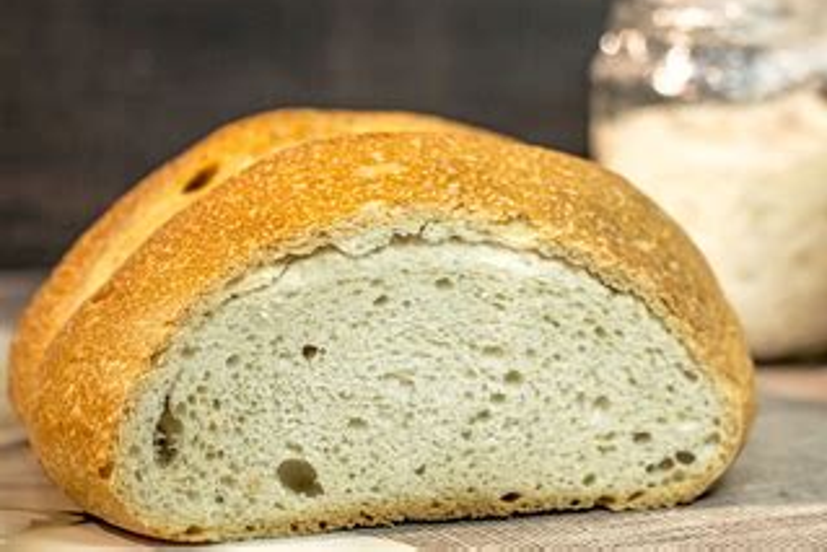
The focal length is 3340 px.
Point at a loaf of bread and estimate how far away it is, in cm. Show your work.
Location: (379, 340)
Opposite edges: (16, 345), (737, 330)
Span in pixels = sqrt((737 - 16)^2 + (345 - 330)^2) = 721 px
Actual span ≈ 18.6 cm
Depth = focal length * actual span / span in pixels = 3340 * 18.6 / 721 = 86.2 cm
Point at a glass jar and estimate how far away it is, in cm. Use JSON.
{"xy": [753, 130], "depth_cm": 106.9}
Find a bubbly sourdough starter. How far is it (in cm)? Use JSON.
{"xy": [766, 208], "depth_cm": 105.2}
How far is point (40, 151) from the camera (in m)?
1.121
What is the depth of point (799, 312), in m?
1.057
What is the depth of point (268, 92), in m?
1.146
